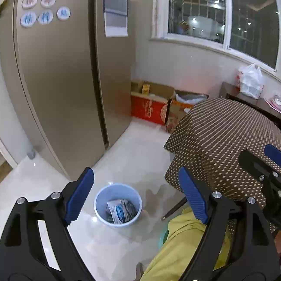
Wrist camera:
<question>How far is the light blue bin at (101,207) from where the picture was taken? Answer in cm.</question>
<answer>67.7</answer>
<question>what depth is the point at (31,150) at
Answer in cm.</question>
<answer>107.0</answer>
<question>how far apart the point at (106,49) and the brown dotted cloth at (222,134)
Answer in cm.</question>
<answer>79.6</answer>
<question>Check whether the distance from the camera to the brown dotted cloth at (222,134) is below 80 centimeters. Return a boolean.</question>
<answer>true</answer>
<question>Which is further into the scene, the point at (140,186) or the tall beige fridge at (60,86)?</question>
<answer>point at (140,186)</answer>
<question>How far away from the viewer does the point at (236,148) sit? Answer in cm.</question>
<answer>29.7</answer>
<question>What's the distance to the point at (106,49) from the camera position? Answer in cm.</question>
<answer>68.1</answer>
